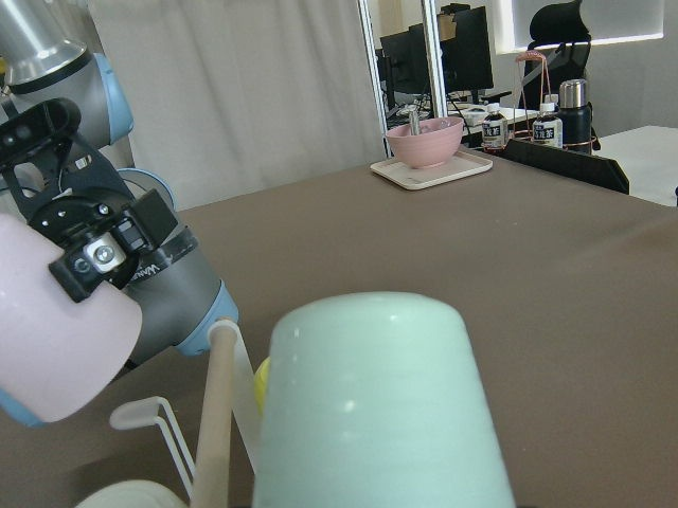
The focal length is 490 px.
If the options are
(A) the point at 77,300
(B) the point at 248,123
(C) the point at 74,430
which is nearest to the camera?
(A) the point at 77,300

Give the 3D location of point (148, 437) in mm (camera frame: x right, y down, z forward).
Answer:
(-193, 187, 494)

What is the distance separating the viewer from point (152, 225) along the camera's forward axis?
0.868 ft

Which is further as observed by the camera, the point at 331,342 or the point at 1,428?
the point at 1,428

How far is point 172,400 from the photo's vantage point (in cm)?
54.5

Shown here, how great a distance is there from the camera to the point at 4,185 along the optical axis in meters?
0.340

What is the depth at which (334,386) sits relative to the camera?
0.119 meters

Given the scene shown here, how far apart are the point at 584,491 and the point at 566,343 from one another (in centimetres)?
18.1

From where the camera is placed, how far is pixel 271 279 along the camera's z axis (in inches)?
31.36

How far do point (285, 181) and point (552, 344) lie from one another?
160.5 centimetres

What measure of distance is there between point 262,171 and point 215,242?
0.978 m

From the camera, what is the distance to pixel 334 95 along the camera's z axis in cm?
195.0

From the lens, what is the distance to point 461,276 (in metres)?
0.675

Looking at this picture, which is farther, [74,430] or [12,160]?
[74,430]

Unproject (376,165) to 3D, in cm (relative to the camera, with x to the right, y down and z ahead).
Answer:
(10.1, -24.1, 135.8)

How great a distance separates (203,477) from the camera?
7.44 inches

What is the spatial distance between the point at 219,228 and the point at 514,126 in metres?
0.855

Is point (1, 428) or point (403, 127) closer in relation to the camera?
point (1, 428)

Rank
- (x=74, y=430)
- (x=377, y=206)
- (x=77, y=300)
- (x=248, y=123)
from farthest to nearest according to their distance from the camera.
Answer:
(x=248, y=123) → (x=377, y=206) → (x=74, y=430) → (x=77, y=300)

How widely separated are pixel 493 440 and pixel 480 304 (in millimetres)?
500

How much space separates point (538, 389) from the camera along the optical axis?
44.3 cm

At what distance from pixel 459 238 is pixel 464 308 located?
0.223 meters

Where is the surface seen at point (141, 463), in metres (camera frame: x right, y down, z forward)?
(-0.187, 0.199, 0.461)
